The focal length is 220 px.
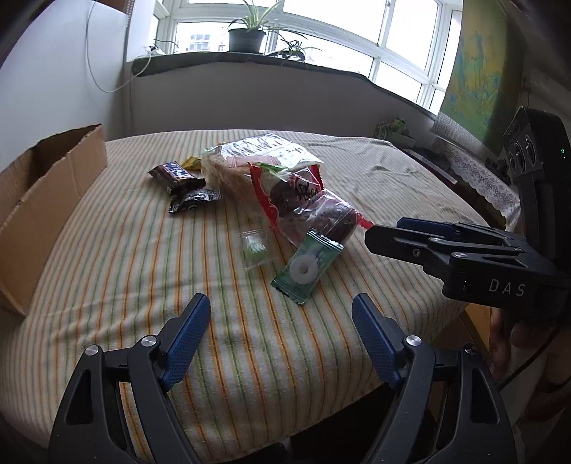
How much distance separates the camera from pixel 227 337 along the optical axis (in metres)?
0.109

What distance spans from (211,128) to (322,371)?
0.821 meters

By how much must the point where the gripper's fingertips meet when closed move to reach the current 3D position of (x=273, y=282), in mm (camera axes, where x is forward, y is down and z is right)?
(11, -6, -5)

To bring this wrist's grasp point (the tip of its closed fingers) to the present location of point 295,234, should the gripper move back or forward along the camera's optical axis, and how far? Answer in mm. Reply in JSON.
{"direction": "forward", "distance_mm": 24}

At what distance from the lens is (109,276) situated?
4.60 inches

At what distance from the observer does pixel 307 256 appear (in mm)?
140

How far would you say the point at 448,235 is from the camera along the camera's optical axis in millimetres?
142

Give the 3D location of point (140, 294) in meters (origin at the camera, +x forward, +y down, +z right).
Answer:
(0.115, 0.036, -0.089)

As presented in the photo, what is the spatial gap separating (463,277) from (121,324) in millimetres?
180

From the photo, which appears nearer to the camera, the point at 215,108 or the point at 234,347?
the point at 234,347

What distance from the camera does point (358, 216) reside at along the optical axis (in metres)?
0.166

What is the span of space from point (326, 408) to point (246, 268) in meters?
0.110

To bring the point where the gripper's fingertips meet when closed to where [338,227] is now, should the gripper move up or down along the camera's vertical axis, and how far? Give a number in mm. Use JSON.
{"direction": "up", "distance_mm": 42}

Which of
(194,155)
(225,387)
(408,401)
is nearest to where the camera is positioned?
(408,401)

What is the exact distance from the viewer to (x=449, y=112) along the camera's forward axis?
864 mm

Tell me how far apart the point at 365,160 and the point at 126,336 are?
425 millimetres

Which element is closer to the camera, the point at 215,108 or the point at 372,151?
the point at 372,151

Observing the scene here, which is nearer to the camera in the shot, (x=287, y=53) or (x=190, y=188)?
(x=190, y=188)

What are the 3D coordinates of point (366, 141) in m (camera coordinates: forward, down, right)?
(0.470, -0.233, 0.207)

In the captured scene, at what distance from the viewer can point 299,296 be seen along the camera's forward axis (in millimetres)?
136

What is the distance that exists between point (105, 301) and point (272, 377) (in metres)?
0.113

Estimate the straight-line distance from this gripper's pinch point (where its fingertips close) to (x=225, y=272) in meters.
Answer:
0.040

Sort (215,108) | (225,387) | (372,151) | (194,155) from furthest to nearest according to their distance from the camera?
(215,108) → (372,151) → (194,155) → (225,387)

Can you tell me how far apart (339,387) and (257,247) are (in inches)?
4.52

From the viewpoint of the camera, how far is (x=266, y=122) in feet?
2.480

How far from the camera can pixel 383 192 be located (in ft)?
0.921

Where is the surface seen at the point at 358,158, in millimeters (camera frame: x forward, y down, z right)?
(375, -149, 143)
